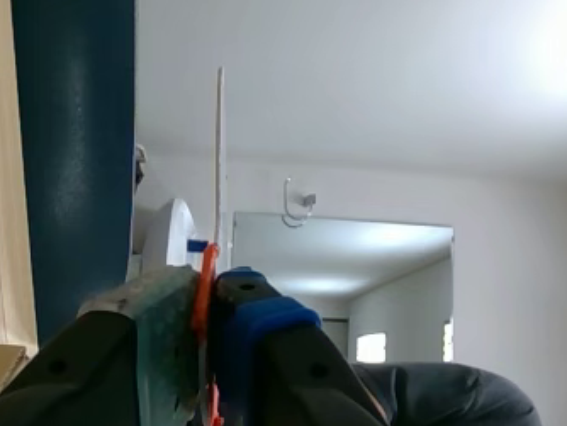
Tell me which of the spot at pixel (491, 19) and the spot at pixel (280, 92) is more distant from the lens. the spot at pixel (280, 92)
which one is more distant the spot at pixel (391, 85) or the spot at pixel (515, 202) the spot at pixel (515, 202)
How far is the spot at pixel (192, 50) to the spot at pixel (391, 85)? about 0.66 meters
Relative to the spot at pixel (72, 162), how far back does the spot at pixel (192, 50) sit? about 1.53 meters
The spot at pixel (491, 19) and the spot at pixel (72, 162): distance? about 1.54 meters
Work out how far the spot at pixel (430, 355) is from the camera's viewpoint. about 2.96 meters
